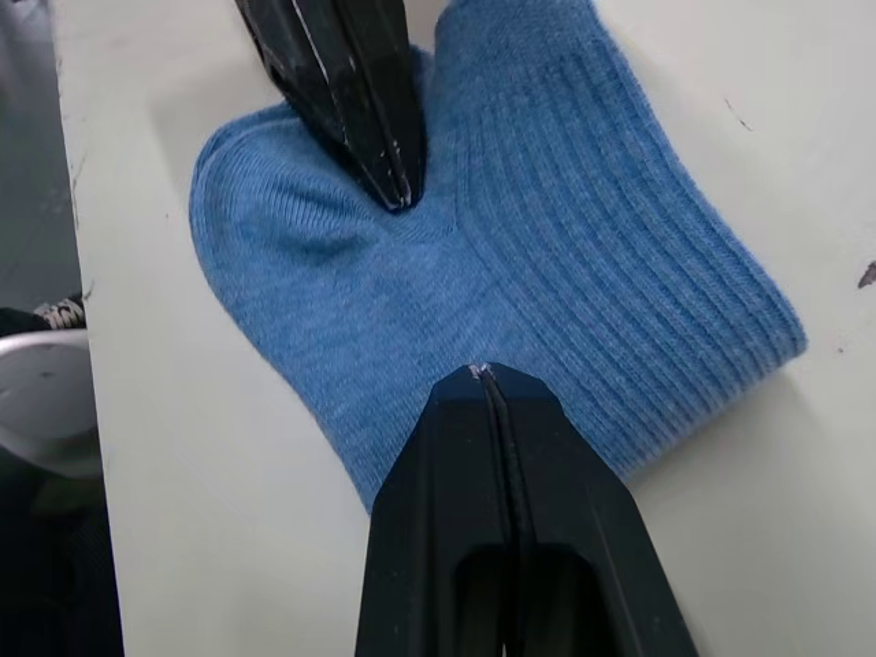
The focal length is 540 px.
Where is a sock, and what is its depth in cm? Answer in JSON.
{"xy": [561, 253], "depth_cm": 10.2}
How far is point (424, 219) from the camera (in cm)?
11.8
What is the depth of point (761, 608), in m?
0.08
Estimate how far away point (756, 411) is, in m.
0.09
